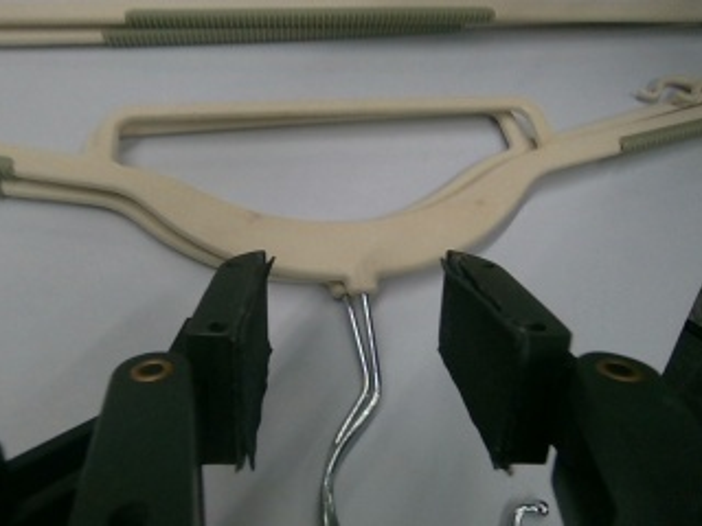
- depth of the spot at pixel x=273, y=110: 16.9 cm
- range to the spot at pixel x=130, y=410: 5.9 cm
- more distant of the spot at pixel x=25, y=69 / the spot at pixel x=40, y=463: the spot at pixel x=25, y=69
- camera depth of the spot at pixel x=468, y=364: 9.0 cm
